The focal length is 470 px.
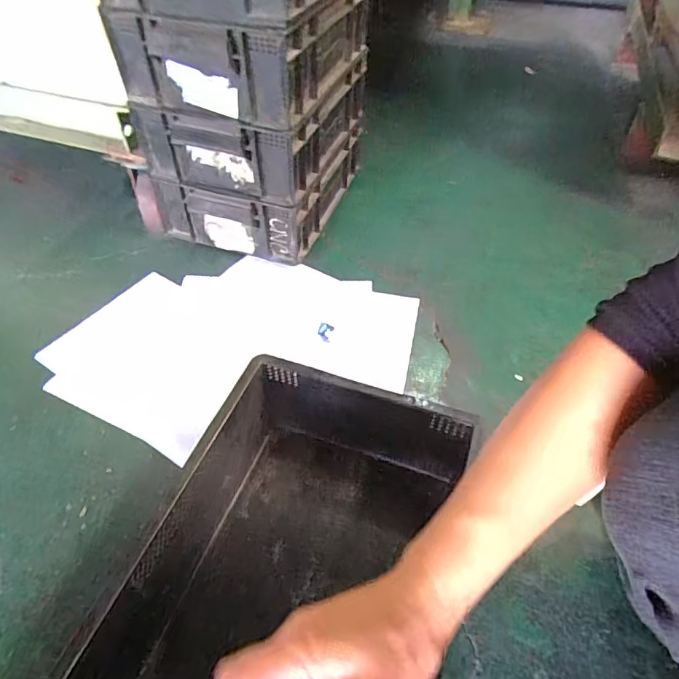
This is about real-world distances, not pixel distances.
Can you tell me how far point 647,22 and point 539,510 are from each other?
1556mm

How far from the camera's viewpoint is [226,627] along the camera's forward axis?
432 mm

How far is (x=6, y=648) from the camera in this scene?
42.9 centimetres

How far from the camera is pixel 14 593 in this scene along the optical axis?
1.521ft

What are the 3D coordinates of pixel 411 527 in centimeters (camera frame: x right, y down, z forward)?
(7.7, 20.2, 50.8)

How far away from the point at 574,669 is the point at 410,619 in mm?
294

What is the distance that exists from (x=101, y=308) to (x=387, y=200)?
0.57 metres

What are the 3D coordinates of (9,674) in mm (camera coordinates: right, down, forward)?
(-289, 292, 415)

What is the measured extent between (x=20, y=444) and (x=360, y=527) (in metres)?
0.42

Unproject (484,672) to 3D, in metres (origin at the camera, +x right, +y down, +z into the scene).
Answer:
(0.128, 0.293, 0.418)

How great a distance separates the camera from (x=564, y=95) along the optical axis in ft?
4.26

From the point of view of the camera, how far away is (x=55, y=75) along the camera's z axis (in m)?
0.69

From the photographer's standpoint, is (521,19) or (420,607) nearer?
(420,607)

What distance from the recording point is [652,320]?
0.25 metres

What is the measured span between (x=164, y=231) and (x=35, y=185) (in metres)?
0.32

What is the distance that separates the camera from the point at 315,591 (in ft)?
1.53

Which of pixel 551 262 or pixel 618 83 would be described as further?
pixel 618 83

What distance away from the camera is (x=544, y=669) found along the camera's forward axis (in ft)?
1.38

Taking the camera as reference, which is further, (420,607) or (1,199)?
(1,199)

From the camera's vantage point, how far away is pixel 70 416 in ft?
1.96

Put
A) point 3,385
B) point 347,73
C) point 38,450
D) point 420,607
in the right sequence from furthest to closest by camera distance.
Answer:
point 347,73 > point 3,385 > point 38,450 > point 420,607

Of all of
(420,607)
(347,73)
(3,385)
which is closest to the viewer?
(420,607)

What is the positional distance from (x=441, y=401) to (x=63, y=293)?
0.61 metres
